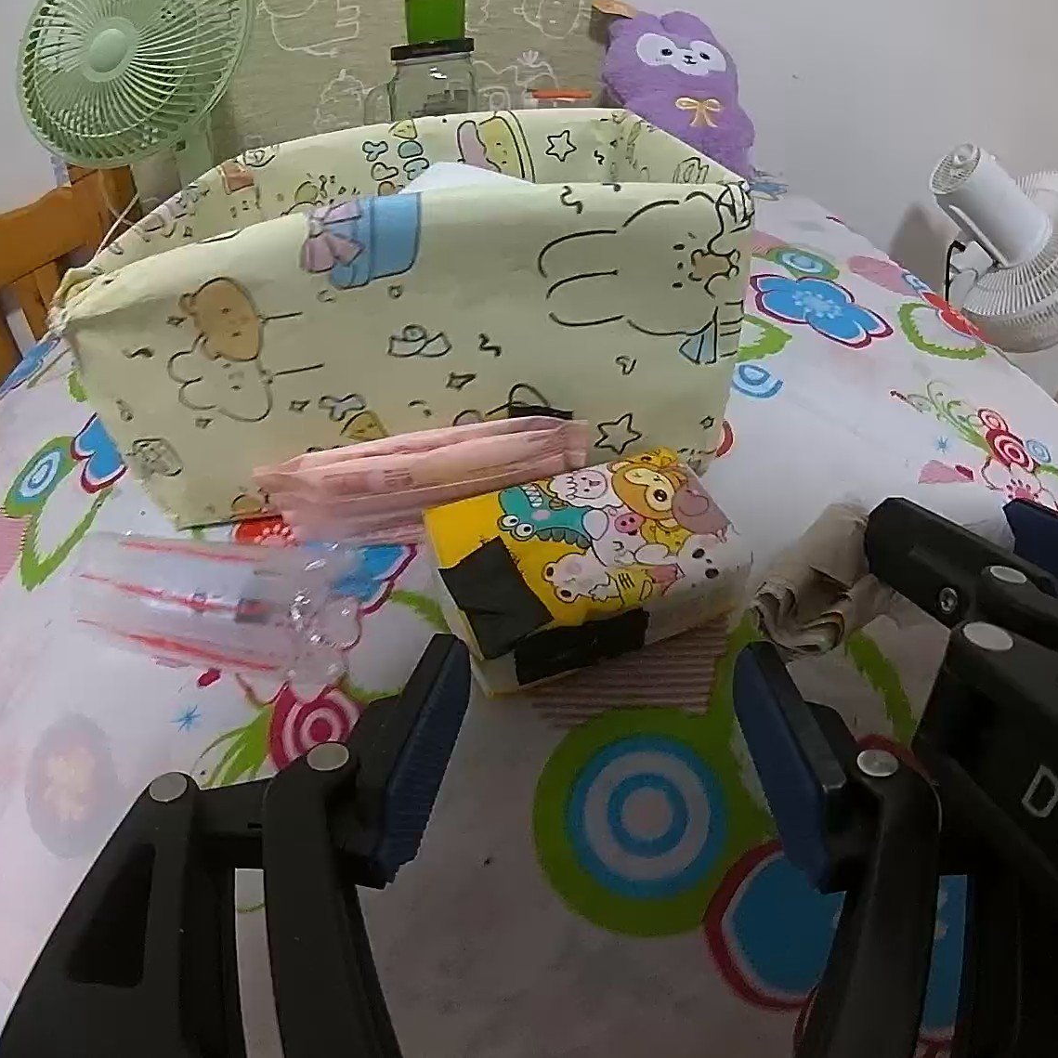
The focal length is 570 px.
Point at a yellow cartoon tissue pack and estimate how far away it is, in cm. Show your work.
Pixel: (568, 569)
Endpoints: (451, 605), (731, 526)
Span in the image = √((731 − 451)² + (605 − 526)²) = 291 px
Real span ≈ 7.2 cm
Distance = focal length × real span / span in the image = 570 × 7.2 / 291 = 14.1 cm
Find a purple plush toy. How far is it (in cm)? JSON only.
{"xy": [666, 70], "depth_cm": 41.6}
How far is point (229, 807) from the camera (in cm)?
6.3
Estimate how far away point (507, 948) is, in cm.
9.3
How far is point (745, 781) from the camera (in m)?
0.122
